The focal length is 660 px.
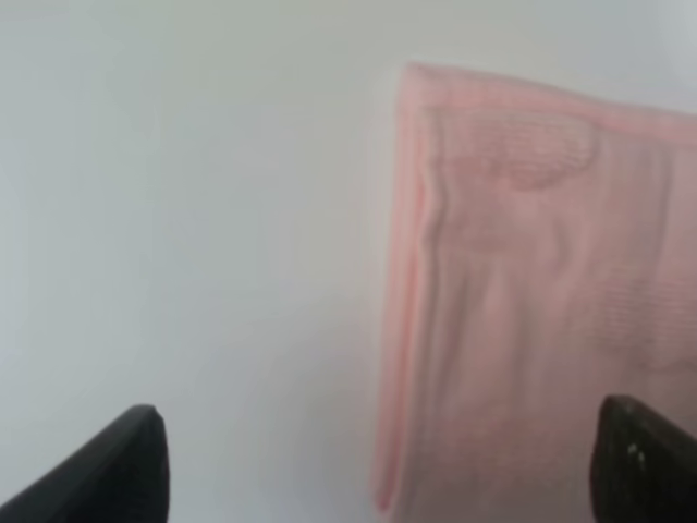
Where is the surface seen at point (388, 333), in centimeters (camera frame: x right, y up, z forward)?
(1.2, -2.2, 19.4)

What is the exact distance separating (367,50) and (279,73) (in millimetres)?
26

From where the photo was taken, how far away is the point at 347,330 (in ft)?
0.630

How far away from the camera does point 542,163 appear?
0.197 m

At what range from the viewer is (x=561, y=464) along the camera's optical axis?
20.2 cm

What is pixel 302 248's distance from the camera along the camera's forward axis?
19.0 centimetres

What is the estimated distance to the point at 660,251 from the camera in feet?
0.668

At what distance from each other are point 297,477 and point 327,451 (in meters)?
0.011

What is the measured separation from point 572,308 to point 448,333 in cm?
3.9

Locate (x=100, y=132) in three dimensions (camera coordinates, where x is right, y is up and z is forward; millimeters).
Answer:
(-66, 34, 180)

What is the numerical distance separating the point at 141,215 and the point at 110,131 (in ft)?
0.078

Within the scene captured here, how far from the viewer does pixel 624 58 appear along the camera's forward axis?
200 millimetres

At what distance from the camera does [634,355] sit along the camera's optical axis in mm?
204

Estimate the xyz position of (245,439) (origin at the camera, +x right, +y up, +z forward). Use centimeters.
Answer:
(-2.9, -5.1, 18.9)

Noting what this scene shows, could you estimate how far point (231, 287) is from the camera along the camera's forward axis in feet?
0.615

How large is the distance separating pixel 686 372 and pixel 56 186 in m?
0.192

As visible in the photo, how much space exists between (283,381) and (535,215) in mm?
89

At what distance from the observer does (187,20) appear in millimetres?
181
